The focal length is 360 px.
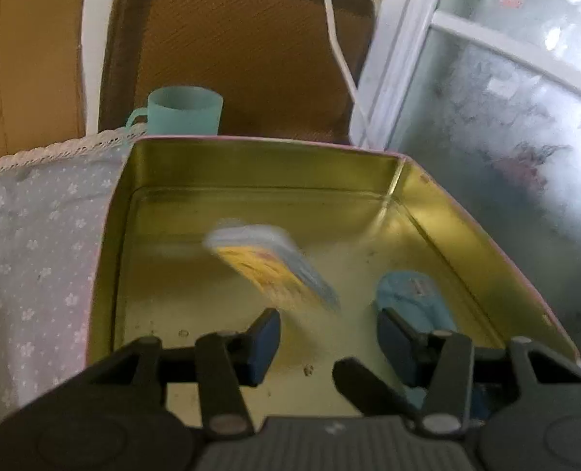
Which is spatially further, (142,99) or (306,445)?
(142,99)

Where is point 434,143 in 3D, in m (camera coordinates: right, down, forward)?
(0.202, -0.131, 0.469)

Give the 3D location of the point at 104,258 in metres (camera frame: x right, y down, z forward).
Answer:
(-0.122, 0.015, 0.211)

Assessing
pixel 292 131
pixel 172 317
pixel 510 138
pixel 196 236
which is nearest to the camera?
pixel 172 317

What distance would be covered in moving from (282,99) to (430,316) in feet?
1.013

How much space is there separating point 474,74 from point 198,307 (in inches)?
16.49

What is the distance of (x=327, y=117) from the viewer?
19.25 inches

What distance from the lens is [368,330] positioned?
0.913ft

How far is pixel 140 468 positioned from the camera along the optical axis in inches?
1.85

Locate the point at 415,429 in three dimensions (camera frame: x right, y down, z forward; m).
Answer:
(0.022, 0.036, 0.057)

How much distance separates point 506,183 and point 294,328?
0.325 metres

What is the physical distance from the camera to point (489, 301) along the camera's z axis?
0.287 m

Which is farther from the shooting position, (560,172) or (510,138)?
(510,138)

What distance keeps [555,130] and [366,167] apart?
0.764 ft

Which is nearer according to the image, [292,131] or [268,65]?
[268,65]

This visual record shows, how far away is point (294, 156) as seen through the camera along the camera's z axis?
14.25 inches

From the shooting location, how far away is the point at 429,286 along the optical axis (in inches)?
11.75

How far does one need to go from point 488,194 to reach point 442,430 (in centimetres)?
43.9

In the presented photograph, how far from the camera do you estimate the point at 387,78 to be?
0.482m

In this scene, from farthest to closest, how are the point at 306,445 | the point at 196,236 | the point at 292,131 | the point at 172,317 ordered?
the point at 292,131 → the point at 196,236 → the point at 172,317 → the point at 306,445

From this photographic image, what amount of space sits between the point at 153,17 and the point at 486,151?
41.9 centimetres

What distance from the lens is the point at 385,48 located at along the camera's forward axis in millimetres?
464

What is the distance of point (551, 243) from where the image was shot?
0.354 meters
